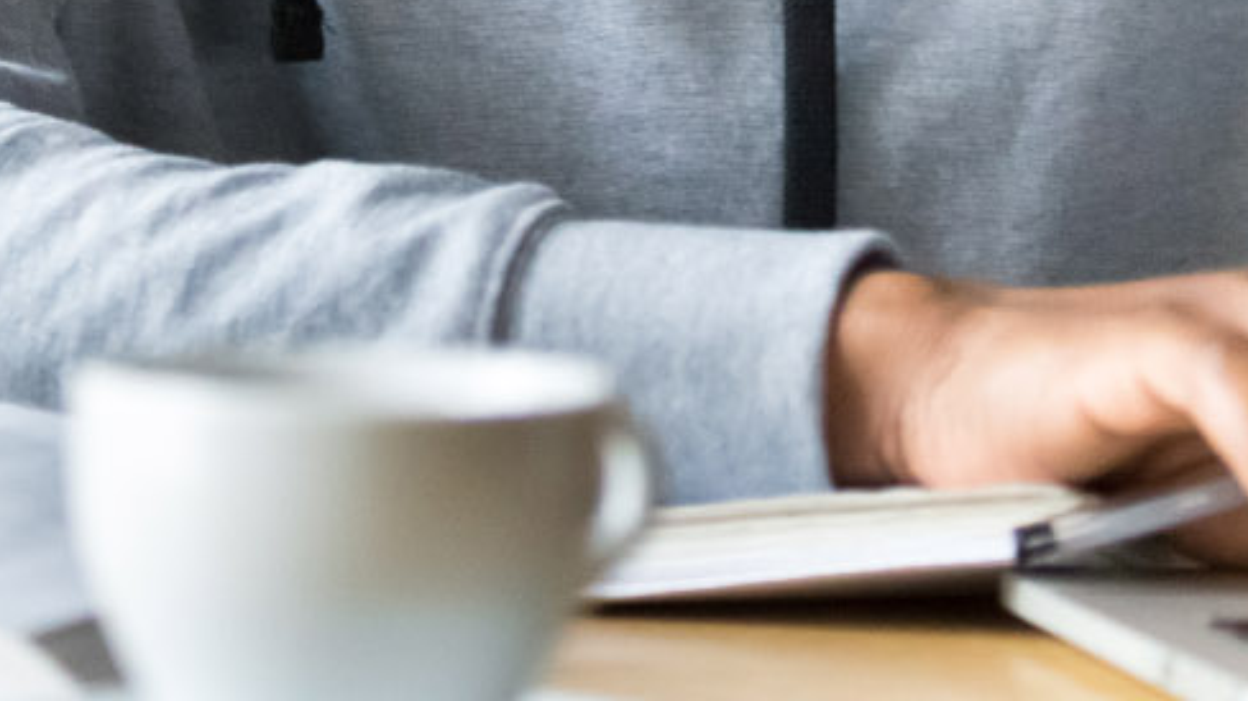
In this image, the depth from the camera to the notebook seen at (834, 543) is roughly 1135 millimeters.
